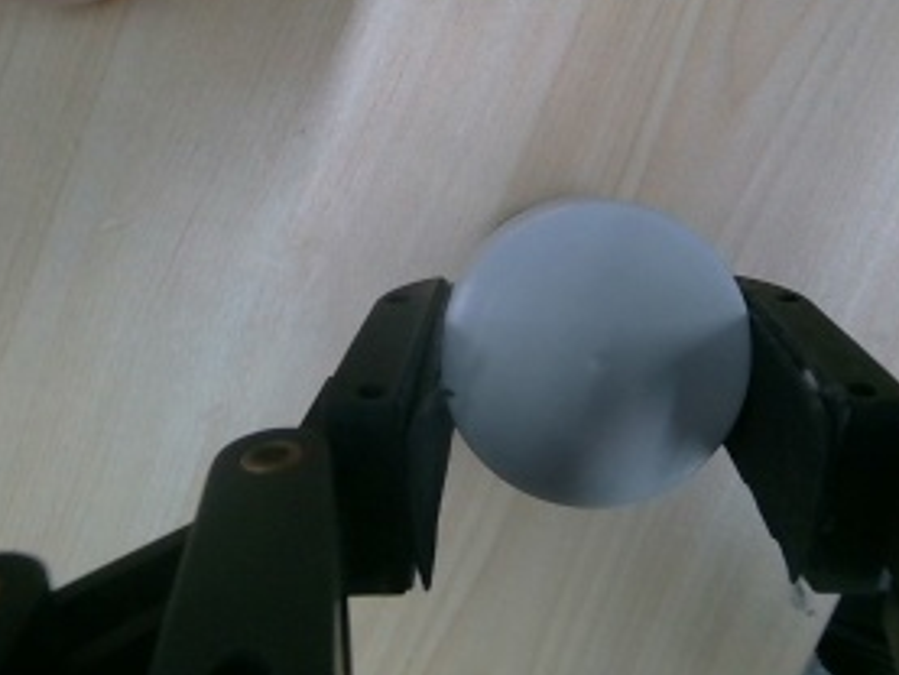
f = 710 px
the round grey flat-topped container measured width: 39 mm
